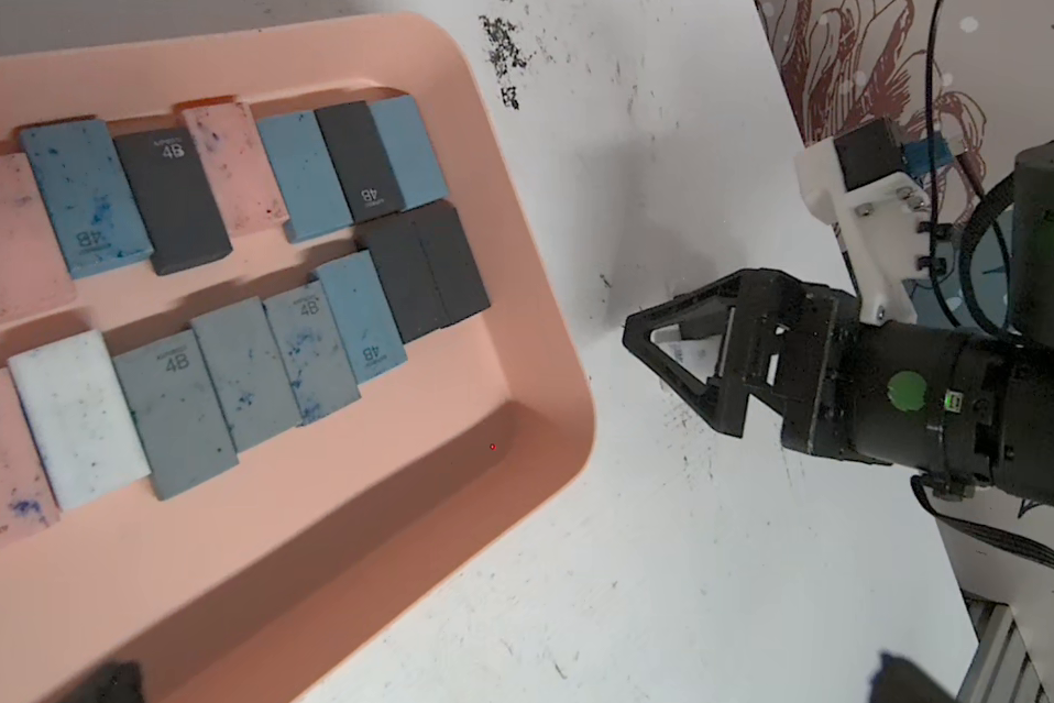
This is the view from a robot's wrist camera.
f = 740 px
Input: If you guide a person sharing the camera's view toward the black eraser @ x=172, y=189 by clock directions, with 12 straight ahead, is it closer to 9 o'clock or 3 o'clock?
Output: 9 o'clock.
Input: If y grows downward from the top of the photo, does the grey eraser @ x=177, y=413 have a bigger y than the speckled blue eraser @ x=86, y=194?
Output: Yes.
